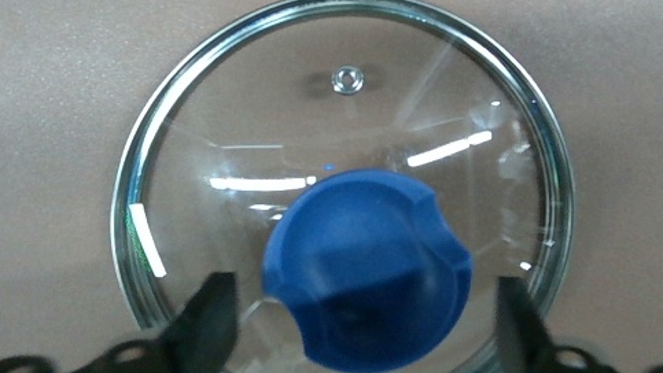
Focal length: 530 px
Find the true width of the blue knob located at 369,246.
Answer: 52 millimetres
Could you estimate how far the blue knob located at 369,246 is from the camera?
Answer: 156 millimetres
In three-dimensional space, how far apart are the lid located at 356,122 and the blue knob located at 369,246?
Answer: 60 millimetres
